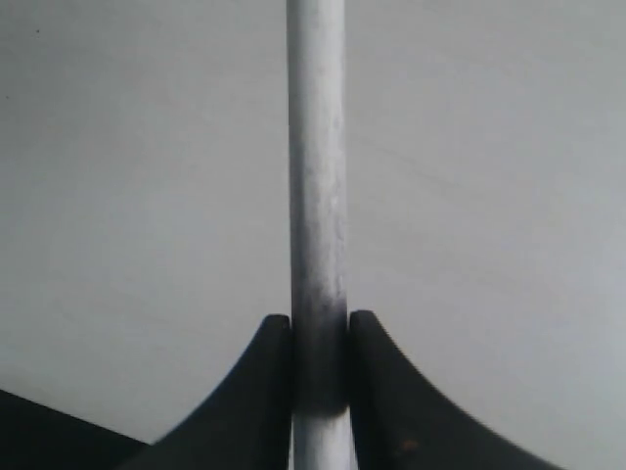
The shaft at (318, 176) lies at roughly 10 cm from the camera.
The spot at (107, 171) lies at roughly 25 cm from the camera.
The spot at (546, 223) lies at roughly 24 cm from the camera.
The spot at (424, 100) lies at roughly 23 cm from the camera.
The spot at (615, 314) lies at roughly 25 cm from the camera.
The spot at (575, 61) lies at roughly 22 cm from the camera.
